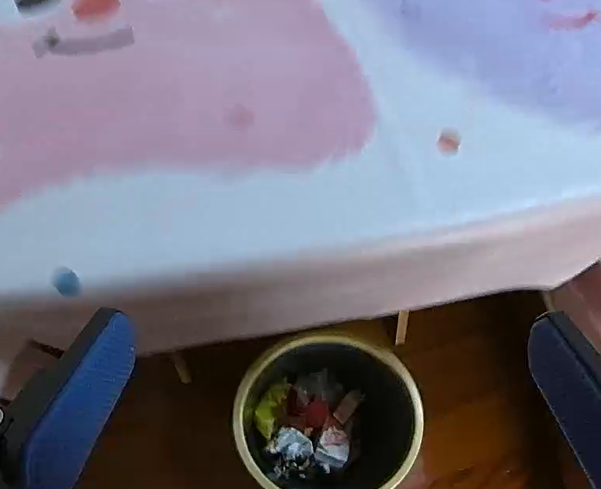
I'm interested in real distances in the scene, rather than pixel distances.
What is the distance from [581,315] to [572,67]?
35.2 cm

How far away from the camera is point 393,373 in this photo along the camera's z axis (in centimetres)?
61.4

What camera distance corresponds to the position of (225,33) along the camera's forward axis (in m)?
0.277

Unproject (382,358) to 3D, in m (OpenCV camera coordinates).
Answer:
(0.104, 0.150, 0.617)

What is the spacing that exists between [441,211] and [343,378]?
53.5 centimetres

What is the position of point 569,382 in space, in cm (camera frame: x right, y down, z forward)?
(5.4, 3.0, 8.6)

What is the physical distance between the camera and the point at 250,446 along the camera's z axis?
1.932 ft

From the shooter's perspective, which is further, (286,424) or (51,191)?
(286,424)

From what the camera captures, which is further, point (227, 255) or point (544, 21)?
point (544, 21)

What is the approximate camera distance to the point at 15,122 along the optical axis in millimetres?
238

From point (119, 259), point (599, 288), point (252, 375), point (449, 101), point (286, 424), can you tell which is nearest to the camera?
point (119, 259)

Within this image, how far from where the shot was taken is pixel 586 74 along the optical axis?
293 mm

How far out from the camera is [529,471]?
2.505 ft

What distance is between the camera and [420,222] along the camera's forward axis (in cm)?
23.3

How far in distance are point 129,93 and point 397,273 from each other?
0.180m

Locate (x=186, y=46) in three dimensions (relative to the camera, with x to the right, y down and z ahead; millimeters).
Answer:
(-70, -117, 269)

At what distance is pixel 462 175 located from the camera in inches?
9.70

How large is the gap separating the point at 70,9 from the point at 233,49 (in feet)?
0.422

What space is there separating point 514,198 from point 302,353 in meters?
0.460

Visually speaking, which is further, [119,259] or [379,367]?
[379,367]

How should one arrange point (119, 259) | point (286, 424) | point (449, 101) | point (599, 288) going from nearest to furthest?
point (119, 259)
point (449, 101)
point (599, 288)
point (286, 424)

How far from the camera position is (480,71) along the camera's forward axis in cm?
28.0
